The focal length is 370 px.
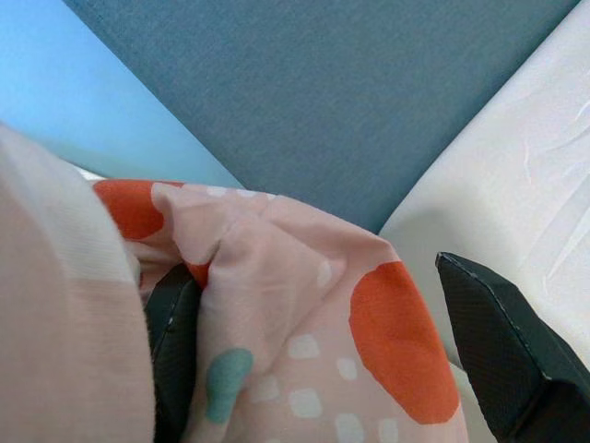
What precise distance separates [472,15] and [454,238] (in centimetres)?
22.5

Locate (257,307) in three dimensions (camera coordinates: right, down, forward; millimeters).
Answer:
(-9, 21, 86)

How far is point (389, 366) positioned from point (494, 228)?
0.956ft

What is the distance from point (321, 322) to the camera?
0.106 meters

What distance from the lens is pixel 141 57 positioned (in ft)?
0.892

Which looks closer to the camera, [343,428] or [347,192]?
[343,428]

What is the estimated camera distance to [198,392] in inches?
3.12

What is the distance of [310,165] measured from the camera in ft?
1.202

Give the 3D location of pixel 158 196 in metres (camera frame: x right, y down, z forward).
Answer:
(-0.033, -0.005, 0.089)

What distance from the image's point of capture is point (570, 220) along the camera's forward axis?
31.3cm

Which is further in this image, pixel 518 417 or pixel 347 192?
pixel 347 192

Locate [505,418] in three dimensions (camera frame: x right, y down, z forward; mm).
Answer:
(42, 40, 74)

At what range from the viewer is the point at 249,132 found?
32.7 cm

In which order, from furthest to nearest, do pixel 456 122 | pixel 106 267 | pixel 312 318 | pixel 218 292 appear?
pixel 456 122 → pixel 312 318 → pixel 218 292 → pixel 106 267

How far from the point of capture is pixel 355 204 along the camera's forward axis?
412mm

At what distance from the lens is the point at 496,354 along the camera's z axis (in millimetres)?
79

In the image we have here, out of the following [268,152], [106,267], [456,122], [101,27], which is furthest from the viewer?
[456,122]

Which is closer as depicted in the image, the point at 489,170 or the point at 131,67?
the point at 131,67

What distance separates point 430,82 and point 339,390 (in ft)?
1.197

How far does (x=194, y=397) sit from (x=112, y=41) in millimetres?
267

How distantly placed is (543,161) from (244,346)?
1.281 feet

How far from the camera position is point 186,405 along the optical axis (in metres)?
0.076
